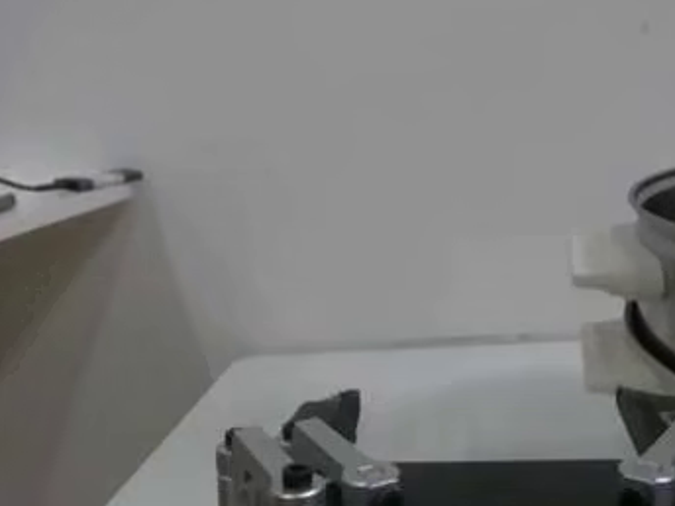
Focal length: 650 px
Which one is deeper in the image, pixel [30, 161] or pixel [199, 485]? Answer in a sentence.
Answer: Comparing pixel [199, 485] with pixel [30, 161], the object at greater depth is pixel [30, 161].
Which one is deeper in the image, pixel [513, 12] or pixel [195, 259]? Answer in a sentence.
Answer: Comparing pixel [195, 259] with pixel [513, 12], the object at greater depth is pixel [195, 259].
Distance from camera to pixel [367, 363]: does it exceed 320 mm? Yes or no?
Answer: yes
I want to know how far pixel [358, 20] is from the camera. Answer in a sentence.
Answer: Pixel [358, 20] sits 642 mm from the camera.
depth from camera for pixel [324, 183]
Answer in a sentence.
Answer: Pixel [324, 183] is at a depth of 701 mm.
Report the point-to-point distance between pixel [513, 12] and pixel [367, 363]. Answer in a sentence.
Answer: The estimated distance from pixel [367, 363] to pixel [513, 12] is 389 mm.
